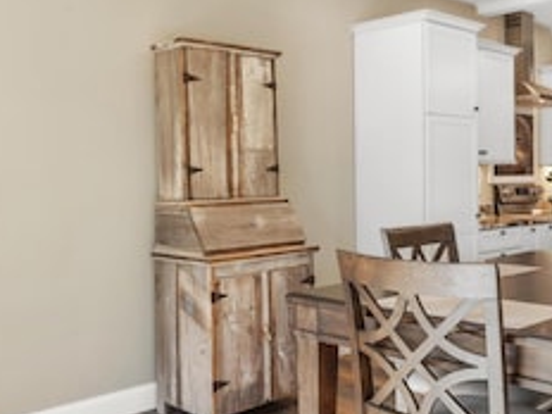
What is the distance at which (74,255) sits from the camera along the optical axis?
3.73 meters

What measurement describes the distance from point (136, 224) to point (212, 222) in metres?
0.47

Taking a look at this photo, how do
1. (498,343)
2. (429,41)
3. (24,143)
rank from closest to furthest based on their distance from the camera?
(498,343) → (24,143) → (429,41)

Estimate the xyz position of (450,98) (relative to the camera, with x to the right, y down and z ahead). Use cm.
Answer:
(121, -75, 484)

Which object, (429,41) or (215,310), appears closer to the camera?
(215,310)

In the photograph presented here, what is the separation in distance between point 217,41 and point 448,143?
1.73m

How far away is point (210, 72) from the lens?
3.86m

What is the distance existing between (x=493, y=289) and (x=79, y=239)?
8.74 ft

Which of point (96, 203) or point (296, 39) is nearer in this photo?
point (96, 203)

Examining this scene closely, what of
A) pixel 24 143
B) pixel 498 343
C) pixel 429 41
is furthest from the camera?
pixel 429 41

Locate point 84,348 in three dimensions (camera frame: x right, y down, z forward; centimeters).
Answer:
(-96, 71, 377)

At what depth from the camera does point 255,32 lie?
4.43 meters

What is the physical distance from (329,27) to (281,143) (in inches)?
36.8

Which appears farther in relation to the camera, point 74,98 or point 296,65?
point 296,65

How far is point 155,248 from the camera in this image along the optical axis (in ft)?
13.0

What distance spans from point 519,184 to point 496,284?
5134mm

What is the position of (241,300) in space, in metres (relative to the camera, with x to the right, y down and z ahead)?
(-0.16, 0.47, 3.70)

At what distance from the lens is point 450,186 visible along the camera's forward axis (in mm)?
4827

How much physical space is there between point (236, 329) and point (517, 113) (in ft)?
12.2

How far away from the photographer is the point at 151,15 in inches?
156

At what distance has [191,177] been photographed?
12.5 feet

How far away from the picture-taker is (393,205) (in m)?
4.80

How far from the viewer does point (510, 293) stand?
84.7 inches
